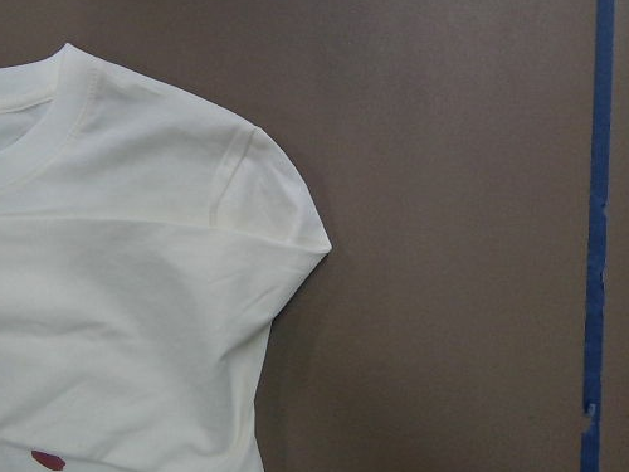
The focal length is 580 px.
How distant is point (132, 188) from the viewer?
0.358m

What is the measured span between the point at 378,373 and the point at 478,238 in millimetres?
99

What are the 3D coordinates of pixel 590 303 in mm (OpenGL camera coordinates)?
(159, -39, -344)

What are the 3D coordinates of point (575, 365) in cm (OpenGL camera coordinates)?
(15.0, -7.4, -34.5)

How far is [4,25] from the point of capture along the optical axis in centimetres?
36.2

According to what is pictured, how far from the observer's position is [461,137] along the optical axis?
13.71 inches

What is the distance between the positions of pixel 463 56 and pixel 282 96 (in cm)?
11.1

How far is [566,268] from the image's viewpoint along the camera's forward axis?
34.5cm

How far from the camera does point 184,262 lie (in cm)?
35.5

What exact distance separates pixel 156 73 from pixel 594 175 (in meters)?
0.270

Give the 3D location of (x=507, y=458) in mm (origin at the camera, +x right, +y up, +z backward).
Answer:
(111, -129, -346)

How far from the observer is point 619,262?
0.343m

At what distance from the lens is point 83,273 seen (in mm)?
359

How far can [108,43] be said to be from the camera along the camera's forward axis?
14.13 inches

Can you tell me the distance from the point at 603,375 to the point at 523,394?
0.046 meters

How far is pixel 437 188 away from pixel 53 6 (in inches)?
10.54

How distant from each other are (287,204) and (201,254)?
2.39 inches

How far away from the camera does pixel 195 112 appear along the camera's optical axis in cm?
35.5
